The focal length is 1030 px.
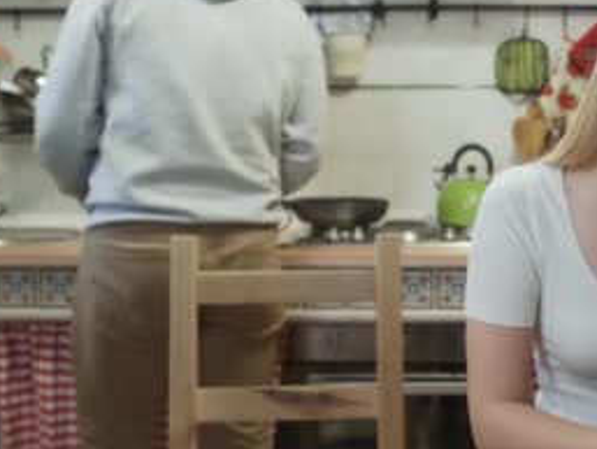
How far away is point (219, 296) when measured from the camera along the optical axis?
1.36 meters

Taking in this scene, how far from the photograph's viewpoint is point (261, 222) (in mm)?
1984

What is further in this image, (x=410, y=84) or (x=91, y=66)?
(x=410, y=84)

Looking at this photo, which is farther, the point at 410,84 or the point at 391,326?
the point at 410,84

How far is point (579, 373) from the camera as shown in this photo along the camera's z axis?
1150 mm

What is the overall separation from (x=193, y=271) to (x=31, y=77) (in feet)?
5.45

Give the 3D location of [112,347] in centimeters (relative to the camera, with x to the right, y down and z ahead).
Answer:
(-34, 22, 195)

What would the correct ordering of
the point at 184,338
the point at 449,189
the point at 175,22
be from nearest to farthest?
the point at 184,338 < the point at 175,22 < the point at 449,189

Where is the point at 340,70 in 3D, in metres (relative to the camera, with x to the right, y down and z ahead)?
(0.11, -0.40, 2.70)

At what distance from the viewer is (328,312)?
2.22 m

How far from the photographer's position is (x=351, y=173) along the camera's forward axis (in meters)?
2.80

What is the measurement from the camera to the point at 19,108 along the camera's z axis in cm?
284

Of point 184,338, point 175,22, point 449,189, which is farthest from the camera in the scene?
point 449,189

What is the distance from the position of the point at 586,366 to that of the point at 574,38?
1731mm

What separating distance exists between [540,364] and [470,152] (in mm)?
1584

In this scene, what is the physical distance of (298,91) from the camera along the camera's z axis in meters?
2.08

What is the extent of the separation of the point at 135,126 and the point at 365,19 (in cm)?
104

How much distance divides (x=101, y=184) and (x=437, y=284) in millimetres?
732

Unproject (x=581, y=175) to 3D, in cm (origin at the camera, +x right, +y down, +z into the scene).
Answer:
(34, -6, 120)

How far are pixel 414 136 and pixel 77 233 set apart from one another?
0.93 meters

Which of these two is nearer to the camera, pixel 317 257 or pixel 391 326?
pixel 391 326

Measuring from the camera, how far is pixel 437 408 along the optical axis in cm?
237

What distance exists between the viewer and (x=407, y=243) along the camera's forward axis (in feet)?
7.61
